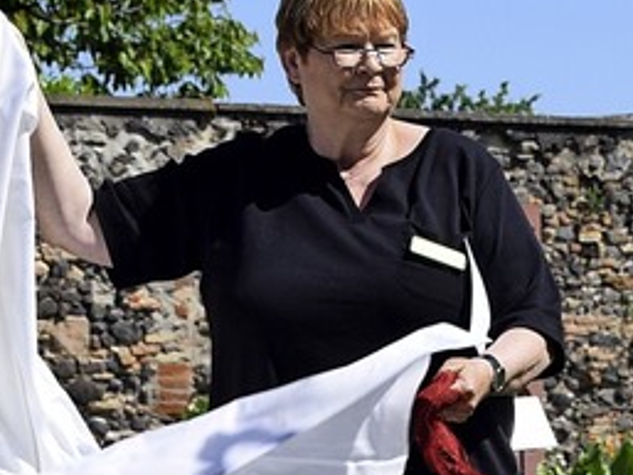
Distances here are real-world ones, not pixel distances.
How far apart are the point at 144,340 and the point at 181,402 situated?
0.47 metres

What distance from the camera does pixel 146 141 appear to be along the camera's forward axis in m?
16.7

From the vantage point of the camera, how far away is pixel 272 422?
14.6 feet

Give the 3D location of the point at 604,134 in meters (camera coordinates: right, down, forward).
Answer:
(2.07, -0.74, 18.33)

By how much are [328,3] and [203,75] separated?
21.9 meters

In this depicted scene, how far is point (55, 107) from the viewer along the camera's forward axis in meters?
16.2

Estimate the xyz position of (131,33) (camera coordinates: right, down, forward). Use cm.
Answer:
(-187, -207, 2600)

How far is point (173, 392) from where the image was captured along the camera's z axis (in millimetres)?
16705

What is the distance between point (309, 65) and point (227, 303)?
448 millimetres

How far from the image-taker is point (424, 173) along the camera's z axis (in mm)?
4588

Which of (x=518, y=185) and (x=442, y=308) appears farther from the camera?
(x=518, y=185)

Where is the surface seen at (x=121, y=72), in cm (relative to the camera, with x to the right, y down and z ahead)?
(-196, -167, 2589)

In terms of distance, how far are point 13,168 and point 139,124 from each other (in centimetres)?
1188

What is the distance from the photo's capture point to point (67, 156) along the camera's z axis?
194 inches

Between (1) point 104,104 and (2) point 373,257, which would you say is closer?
(2) point 373,257

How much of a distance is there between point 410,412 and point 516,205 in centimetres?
48

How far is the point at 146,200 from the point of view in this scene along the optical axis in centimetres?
471

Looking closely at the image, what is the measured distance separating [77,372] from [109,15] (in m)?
9.63

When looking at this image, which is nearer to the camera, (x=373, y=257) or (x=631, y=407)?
(x=373, y=257)

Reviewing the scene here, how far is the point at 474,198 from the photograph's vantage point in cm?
456

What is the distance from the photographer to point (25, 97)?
4.85m
